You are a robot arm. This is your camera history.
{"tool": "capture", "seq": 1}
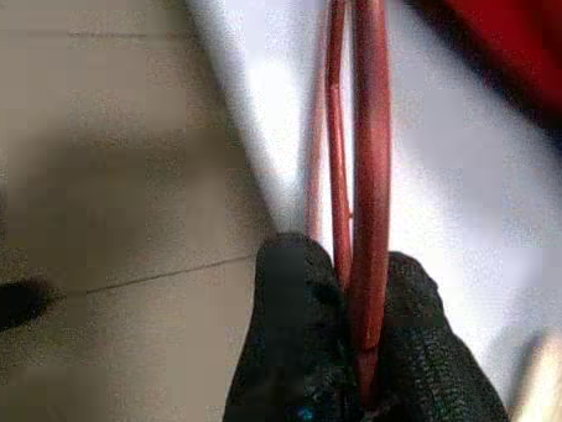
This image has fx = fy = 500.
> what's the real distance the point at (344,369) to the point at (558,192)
Around 21.8 centimeters, point to point.
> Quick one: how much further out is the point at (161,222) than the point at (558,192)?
66.9 centimeters behind.
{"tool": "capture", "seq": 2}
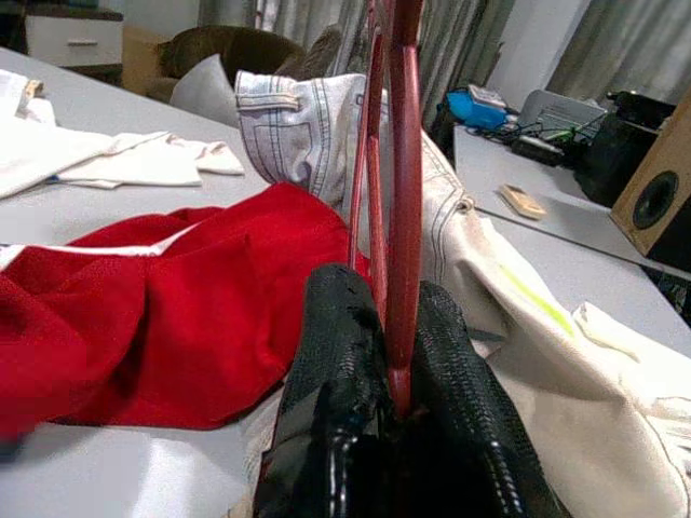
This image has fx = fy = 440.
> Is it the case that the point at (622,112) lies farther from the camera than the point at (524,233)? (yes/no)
yes
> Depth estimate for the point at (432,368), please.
Roughly 6.3 centimeters.
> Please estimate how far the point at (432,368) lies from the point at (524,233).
Just about 70.1 centimeters.
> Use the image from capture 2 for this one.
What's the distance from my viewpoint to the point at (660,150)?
That's 83.1 centimeters.
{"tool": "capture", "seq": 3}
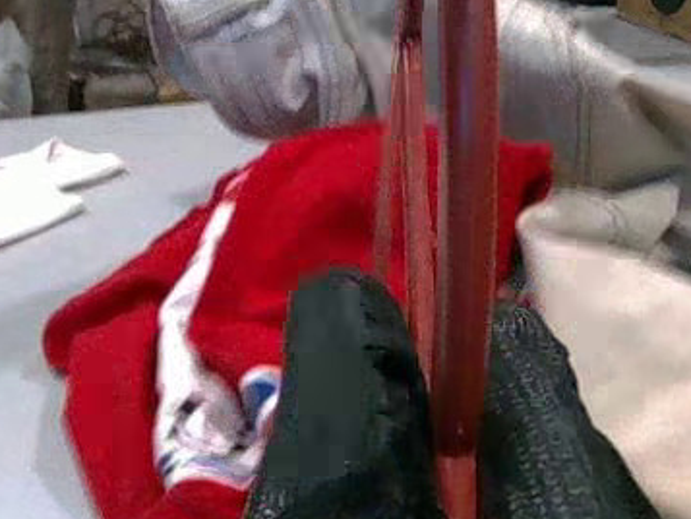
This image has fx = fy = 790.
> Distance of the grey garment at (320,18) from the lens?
It's roughly 42.4 centimeters from the lens.
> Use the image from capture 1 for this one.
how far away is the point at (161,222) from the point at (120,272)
~11.6 centimeters
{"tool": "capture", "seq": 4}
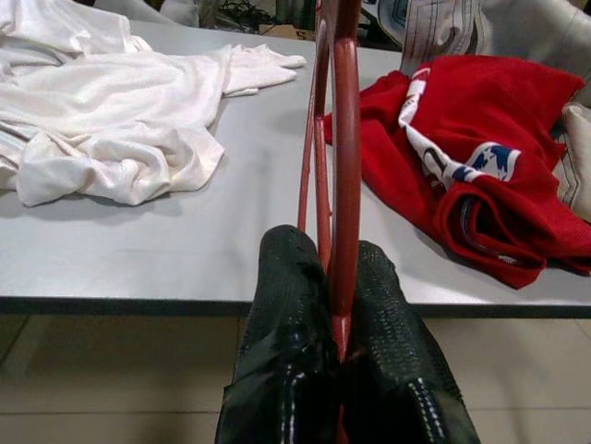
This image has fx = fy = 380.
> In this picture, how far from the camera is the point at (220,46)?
It's 66.0 centimeters away.
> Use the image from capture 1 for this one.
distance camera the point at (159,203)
Roughly 92.1 centimeters.
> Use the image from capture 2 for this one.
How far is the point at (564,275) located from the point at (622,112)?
Looks like 68.1 centimeters.
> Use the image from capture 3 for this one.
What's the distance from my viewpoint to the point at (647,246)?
Close to 36.9 centimeters.
